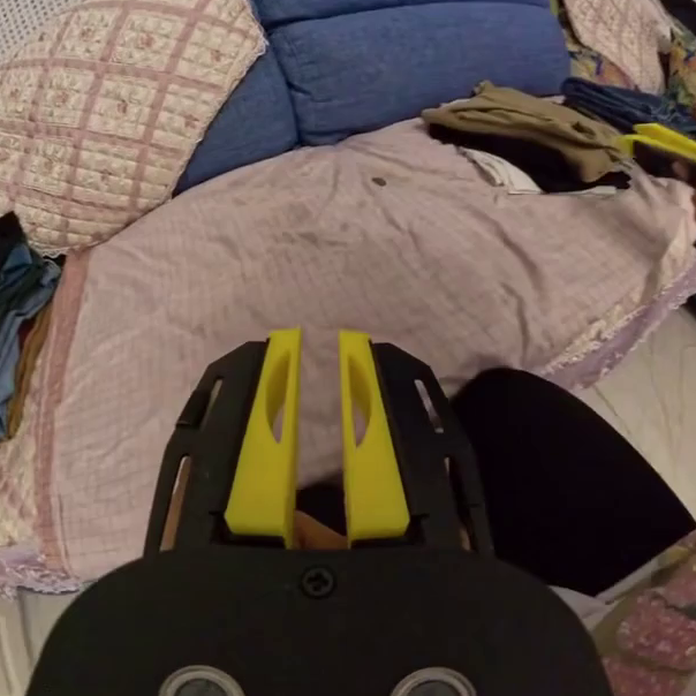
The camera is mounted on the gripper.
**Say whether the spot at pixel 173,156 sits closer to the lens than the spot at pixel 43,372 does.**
No

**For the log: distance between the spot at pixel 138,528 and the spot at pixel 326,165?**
They're about 94.4 centimetres apart.

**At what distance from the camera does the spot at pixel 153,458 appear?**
Estimated at 41.3 centimetres.

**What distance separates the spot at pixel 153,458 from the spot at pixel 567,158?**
It's about 106.4 centimetres.

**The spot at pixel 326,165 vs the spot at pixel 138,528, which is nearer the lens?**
The spot at pixel 138,528 is the nearer one.

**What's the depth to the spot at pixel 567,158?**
Roughly 61.4 centimetres.

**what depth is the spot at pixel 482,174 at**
I'd estimate 70.8 centimetres.

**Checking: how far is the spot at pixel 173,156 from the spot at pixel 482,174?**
Roughly 86.7 centimetres in a straight line.

